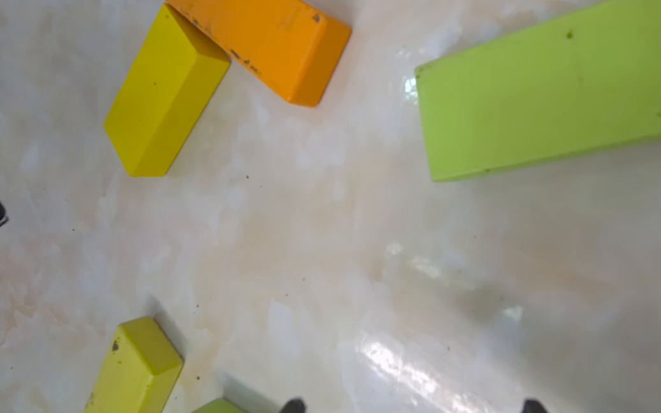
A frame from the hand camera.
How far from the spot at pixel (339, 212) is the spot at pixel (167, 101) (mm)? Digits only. 80
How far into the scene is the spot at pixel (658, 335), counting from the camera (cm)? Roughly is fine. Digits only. 9
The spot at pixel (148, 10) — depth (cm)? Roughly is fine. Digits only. 21
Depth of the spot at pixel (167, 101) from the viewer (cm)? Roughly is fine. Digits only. 18
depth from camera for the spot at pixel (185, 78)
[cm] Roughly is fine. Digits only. 17
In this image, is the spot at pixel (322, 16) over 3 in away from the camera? Yep.
